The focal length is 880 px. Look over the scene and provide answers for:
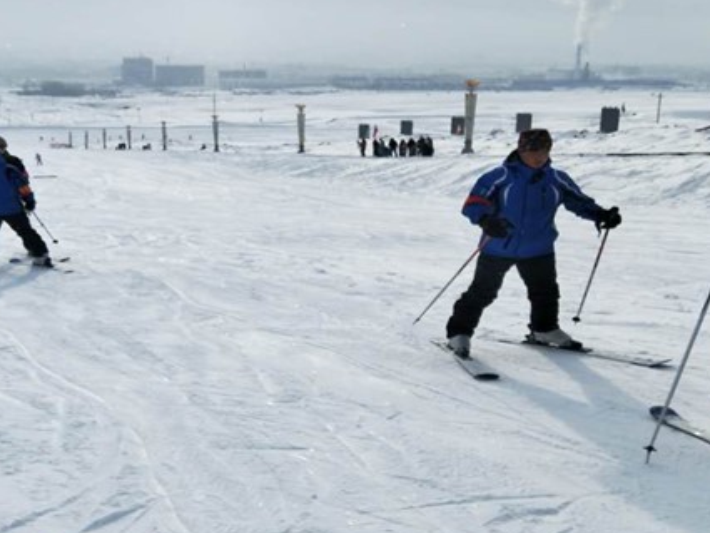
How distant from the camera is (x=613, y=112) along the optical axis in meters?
30.4

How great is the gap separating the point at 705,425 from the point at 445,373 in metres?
1.54

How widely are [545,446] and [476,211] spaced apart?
1.71 metres

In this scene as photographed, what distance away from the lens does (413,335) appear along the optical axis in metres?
6.26

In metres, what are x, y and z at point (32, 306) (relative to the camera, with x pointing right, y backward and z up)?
(-2.65, -7.25, -0.33)

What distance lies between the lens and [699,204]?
1533cm

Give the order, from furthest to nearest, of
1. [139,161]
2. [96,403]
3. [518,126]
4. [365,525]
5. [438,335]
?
1. [518,126]
2. [139,161]
3. [438,335]
4. [96,403]
5. [365,525]

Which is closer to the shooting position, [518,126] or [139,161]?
[139,161]

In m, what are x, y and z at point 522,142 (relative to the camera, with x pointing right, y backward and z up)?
(0.99, -5.28, 0.73)

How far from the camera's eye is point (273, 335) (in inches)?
246

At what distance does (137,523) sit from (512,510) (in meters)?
1.46

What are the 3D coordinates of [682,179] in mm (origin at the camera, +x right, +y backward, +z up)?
(6189, -16688, 1630)

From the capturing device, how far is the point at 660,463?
3893 mm

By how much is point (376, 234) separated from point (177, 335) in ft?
19.2

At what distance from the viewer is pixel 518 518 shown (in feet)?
11.0

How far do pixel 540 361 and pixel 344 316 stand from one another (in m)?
1.80

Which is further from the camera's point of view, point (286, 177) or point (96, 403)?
point (286, 177)

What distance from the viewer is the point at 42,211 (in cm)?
1476

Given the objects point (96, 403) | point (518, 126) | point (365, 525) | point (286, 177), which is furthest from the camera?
point (518, 126)

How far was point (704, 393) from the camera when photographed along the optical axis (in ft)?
16.2

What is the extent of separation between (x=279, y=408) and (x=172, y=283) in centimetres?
387

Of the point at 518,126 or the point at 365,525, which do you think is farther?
the point at 518,126

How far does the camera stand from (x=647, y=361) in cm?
547
